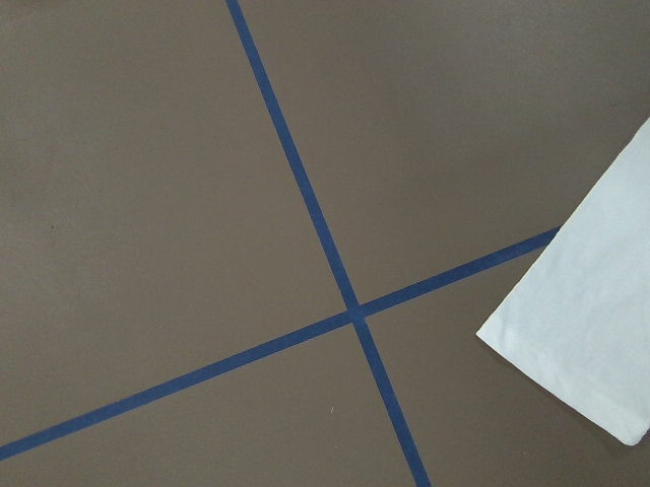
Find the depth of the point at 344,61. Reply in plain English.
The point at 344,61 sits about 40.4 cm away.
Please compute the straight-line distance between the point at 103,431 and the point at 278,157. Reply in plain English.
Somewhere around 25.4 cm.
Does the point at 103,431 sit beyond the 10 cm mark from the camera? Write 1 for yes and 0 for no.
1
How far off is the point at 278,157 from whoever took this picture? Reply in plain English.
The point at 278,157 sits about 39.2 cm away.
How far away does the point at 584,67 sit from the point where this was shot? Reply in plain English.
Close to 38.9 cm.
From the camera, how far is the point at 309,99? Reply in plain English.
39.9 cm.
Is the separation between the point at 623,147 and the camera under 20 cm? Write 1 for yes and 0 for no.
0
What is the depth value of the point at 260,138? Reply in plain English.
The camera is 39.6 cm from the point at 260,138.
